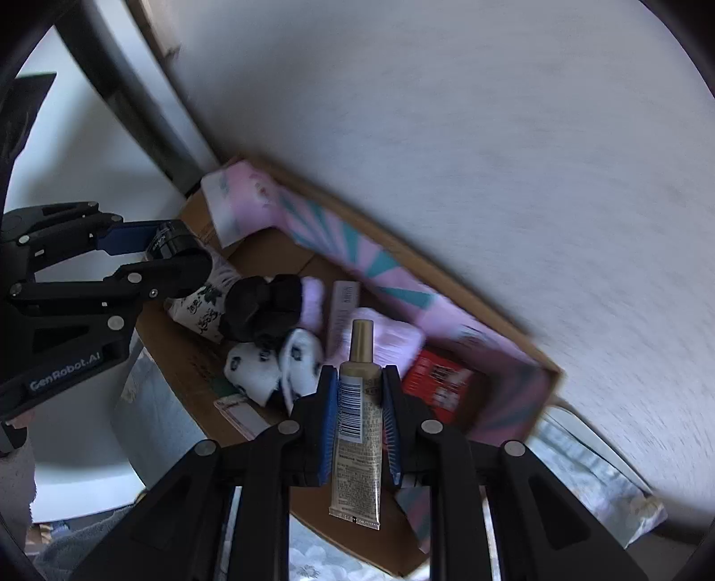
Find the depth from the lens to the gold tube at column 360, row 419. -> 9.6 centimeters
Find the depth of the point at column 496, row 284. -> 13.1 centimeters
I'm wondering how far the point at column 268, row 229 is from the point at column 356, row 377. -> 20.4 centimeters
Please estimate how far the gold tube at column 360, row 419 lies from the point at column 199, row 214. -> 22.6 centimeters
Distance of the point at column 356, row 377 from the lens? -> 10.2 centimeters
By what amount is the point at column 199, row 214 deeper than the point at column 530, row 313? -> 9.0 centimeters
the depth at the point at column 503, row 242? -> 10.7 centimeters
